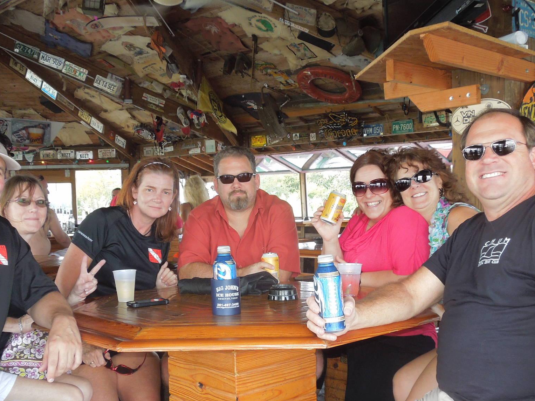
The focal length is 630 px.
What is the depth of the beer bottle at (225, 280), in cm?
178.4
